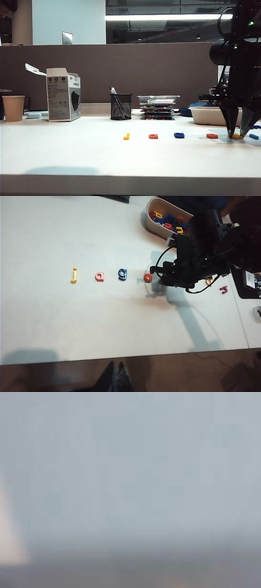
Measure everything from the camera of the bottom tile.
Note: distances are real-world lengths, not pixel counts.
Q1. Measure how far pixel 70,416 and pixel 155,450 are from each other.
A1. 1.8 cm

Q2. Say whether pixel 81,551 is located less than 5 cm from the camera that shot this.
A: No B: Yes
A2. A: No

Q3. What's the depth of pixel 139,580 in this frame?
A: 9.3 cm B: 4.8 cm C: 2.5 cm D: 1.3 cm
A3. A: 9.3 cm

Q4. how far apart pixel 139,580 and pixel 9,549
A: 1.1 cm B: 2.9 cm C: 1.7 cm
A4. B: 2.9 cm

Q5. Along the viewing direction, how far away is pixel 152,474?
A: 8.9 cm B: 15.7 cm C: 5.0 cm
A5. A: 8.9 cm

